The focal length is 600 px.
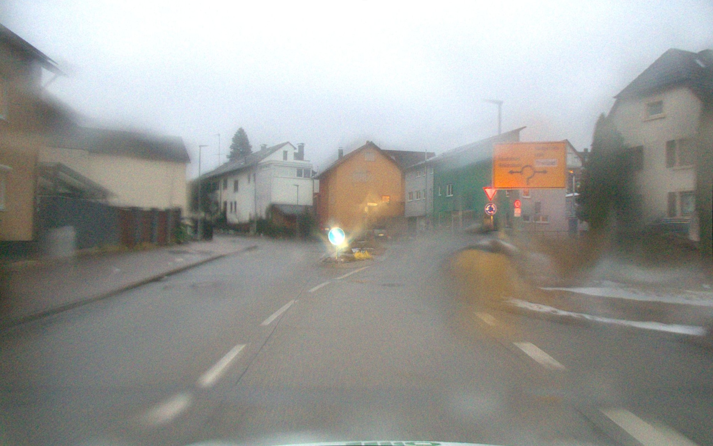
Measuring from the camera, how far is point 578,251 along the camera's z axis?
43.6ft

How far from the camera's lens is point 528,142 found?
17.9 m

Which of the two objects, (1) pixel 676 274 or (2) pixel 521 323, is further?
(1) pixel 676 274

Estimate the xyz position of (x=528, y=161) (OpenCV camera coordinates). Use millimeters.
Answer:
(4393, -1457, 15864)

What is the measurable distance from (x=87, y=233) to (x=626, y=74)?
18.3 m

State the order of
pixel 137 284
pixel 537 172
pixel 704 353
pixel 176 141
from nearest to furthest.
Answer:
1. pixel 704 353
2. pixel 137 284
3. pixel 537 172
4. pixel 176 141

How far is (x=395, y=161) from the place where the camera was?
77.6 metres

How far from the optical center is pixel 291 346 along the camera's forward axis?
7629 millimetres

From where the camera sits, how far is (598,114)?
15.4m

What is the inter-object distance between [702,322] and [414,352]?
467 cm

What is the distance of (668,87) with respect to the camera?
3204 centimetres

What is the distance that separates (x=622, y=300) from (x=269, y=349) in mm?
5966

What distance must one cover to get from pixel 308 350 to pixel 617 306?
5.45m

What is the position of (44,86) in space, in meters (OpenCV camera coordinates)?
(-10.45, -4.18, 19.70)

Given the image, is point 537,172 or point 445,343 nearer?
point 445,343

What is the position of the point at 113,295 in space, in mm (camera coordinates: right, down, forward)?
(-5364, 1557, 12899)

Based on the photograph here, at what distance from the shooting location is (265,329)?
347 inches

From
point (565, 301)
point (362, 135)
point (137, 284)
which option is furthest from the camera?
point (362, 135)

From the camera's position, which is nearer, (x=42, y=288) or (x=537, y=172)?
(x=42, y=288)

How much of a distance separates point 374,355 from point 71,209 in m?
16.0

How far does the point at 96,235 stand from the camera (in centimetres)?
2262

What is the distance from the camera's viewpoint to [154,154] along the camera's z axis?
128ft

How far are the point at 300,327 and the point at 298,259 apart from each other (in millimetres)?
12875
